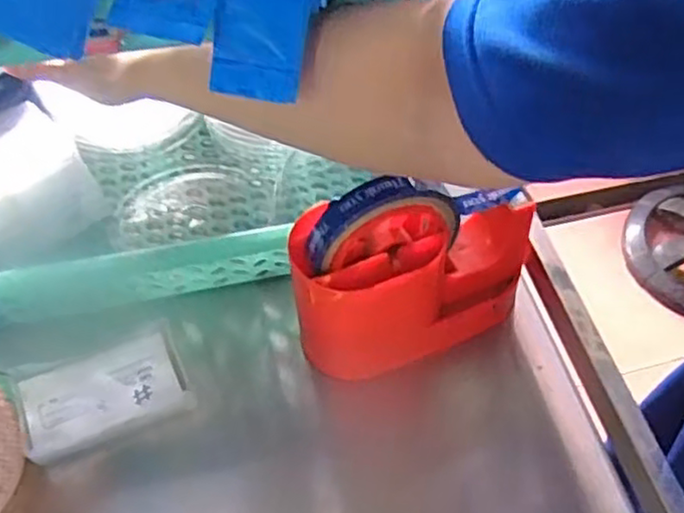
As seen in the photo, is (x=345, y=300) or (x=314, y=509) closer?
(x=345, y=300)

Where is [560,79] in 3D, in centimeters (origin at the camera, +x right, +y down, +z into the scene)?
(7.3, -5.8, 22.8)

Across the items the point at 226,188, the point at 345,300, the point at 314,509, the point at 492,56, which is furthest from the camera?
the point at 226,188

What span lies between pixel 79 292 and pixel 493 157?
30.8 centimetres

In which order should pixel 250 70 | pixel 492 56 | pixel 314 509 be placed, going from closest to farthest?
pixel 492 56 → pixel 250 70 → pixel 314 509

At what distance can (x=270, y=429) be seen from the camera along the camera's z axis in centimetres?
43.3

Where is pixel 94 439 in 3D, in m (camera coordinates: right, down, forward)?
(-0.144, 0.109, 0.418)

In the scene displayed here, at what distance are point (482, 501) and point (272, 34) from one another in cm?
29.5

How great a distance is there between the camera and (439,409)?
0.44 m

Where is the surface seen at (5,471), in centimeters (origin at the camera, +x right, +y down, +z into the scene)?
(-18.6, 12.2, 39.9)

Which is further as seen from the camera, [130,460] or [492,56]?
[130,460]

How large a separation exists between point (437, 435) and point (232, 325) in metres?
0.16

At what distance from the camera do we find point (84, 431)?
0.42 meters

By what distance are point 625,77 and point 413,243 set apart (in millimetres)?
194

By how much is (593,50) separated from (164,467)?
0.33 meters

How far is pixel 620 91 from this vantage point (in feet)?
0.72

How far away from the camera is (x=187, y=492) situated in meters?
0.41

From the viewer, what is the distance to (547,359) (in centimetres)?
44.3

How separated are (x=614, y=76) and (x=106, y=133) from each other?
0.54 meters

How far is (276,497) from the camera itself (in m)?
0.42

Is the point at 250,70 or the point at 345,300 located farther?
the point at 345,300

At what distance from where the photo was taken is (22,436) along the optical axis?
0.41 metres

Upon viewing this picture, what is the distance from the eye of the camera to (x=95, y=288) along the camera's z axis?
469 millimetres
